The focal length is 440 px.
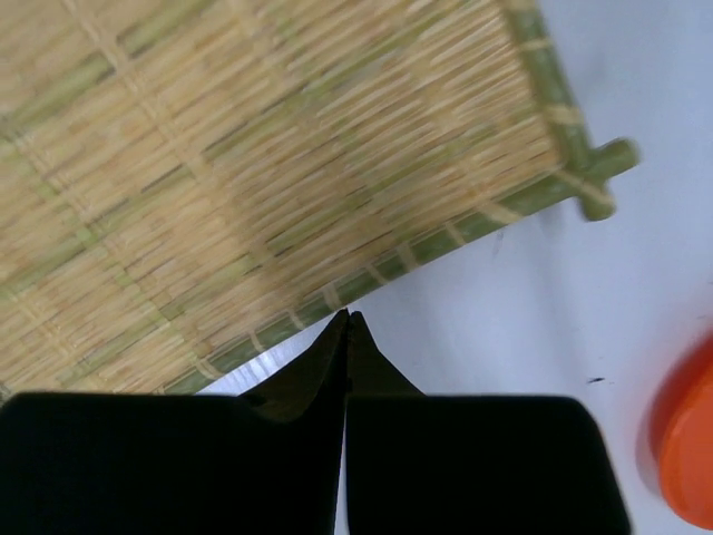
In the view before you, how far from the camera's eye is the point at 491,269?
0.539ft

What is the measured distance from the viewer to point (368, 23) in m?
0.12

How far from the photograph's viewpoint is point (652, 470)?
0.23 meters

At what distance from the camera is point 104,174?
0.13 m

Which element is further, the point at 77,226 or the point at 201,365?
the point at 201,365

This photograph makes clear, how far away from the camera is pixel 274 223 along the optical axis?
0.474 ft

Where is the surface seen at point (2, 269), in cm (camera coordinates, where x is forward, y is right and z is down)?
(13.8, -11.7, 0.2)

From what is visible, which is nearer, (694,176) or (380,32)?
(380,32)

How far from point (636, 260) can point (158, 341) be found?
18.5 cm

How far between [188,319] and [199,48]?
88 millimetres

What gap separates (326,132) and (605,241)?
11.3cm

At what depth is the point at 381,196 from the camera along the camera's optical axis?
5.70 inches

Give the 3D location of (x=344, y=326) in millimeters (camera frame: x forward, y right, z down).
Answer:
(128, -6, 18)

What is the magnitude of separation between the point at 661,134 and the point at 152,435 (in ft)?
0.58

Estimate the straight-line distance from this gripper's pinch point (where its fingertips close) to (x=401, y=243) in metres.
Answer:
0.03

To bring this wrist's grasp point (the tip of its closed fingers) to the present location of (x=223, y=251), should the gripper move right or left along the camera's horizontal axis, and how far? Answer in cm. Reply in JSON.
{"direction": "left", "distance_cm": 4.2}

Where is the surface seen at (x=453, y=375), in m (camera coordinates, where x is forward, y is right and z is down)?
(0.183, 0.037, 0.046)

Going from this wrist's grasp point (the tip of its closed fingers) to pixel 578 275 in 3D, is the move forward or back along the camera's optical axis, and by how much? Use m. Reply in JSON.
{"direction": "forward", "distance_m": 0.022}

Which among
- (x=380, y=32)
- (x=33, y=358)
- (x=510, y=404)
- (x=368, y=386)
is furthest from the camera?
(x=33, y=358)

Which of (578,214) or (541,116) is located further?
(578,214)

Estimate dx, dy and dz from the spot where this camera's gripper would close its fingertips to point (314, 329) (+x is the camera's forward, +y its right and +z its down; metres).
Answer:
(0.014, -0.013, 0.005)

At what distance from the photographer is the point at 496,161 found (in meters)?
0.14

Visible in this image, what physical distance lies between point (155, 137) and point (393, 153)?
72mm

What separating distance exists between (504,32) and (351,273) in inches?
3.53

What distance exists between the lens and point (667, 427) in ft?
0.67

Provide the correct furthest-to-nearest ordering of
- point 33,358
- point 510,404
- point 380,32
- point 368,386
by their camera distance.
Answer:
point 33,358 > point 380,32 > point 368,386 > point 510,404

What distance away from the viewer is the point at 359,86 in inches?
5.15
